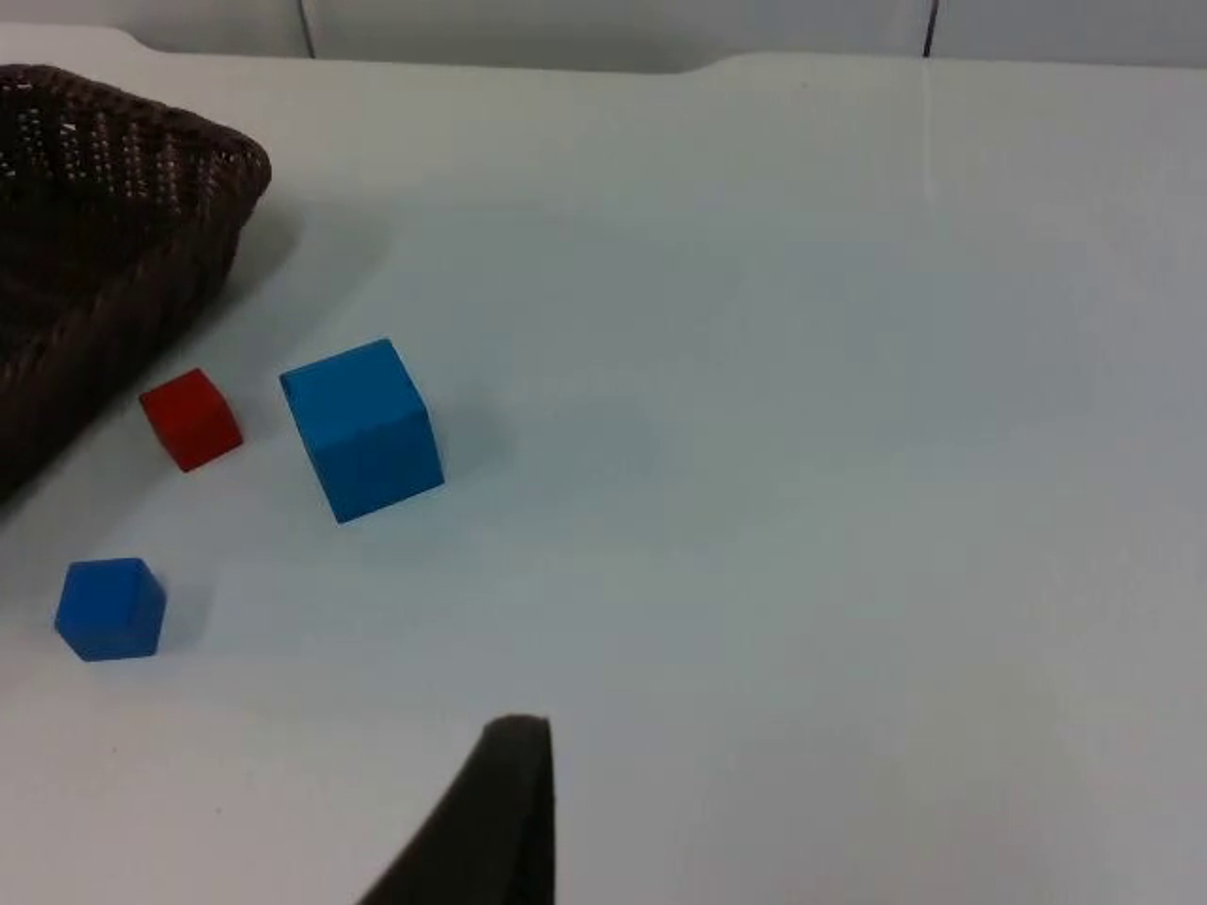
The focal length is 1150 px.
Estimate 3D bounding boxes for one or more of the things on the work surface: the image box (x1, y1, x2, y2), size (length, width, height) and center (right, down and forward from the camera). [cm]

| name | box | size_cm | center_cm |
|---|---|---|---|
| small blue cube | [55, 558, 166, 662] | [3.1, 3.0, 2.7] | [-18.9, 6.3, 44.8] |
| small blue cube | [281, 339, 443, 522] | [5.0, 4.8, 4.9] | [-10.3, -0.7, 49.2] |
| red cube | [140, 370, 241, 471] | [3.1, 2.7, 2.8] | [-18.3, -1.2, 51.5] |

